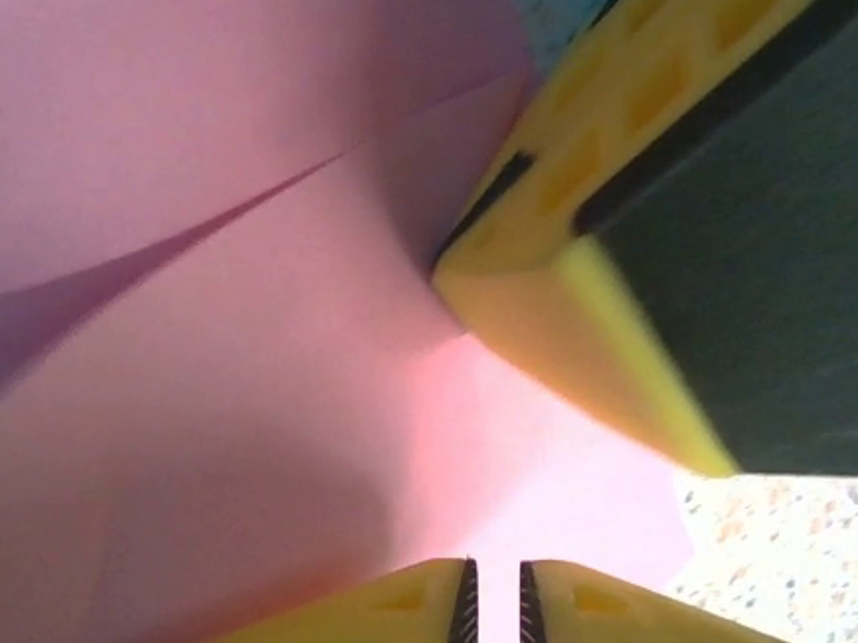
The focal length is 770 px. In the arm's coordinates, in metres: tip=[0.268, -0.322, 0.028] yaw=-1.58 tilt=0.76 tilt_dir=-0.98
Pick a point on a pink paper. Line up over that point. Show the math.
Pink paper: at (117, 36)
Spot straight below the gripper: (429, 556)
Offset right in the image ≈ -0.038 m
Offset up in the image ≈ 0.064 m
Image right, in the arm's axes = (cos(yaw), sin(yaw)) = (cos(-1.58), sin(-1.58)) = (-0.009, -1.000)
Image up, in the arm's axes = (-sin(yaw), cos(yaw)) = (1.000, -0.009)
Move = offset right × image right + offset up × image up = -0.038 × (-0.009, -1.000) + 0.064 × (1.000, -0.009) = (0.064, 0.037) m
Target = tip + move = (0.268, -0.322) + (0.064, 0.037) = (0.332, -0.285) m
Distance to move = √(0.064² + 0.037²) = 0.074 m
Already lined up (within 0.02 m)? 0.074 ≥ 0.02, so no
